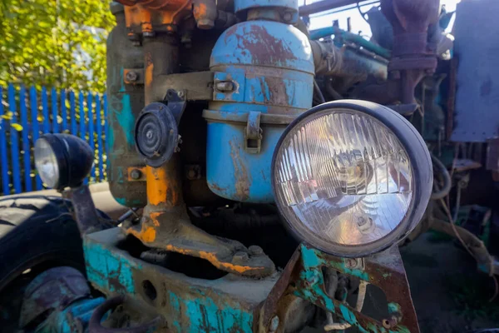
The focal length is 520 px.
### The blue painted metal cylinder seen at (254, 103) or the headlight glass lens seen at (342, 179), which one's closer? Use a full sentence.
The nearer to the camera, of the headlight glass lens seen at (342, 179) and the blue painted metal cylinder seen at (254, 103), is the headlight glass lens.

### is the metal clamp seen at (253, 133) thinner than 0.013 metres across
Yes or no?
No.

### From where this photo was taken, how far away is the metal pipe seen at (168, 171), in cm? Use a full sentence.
The depth of the metal pipe seen at (168, 171) is 102.5 centimetres.

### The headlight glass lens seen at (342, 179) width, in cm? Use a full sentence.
Measured across, the headlight glass lens seen at (342, 179) comes to 18.6 centimetres.

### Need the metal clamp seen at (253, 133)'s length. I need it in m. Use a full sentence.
The span of the metal clamp seen at (253, 133) along its longest direction is 0.075 metres.

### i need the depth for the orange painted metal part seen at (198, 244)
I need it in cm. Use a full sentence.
The orange painted metal part seen at (198, 244) has a depth from the camera of 100.2 centimetres.

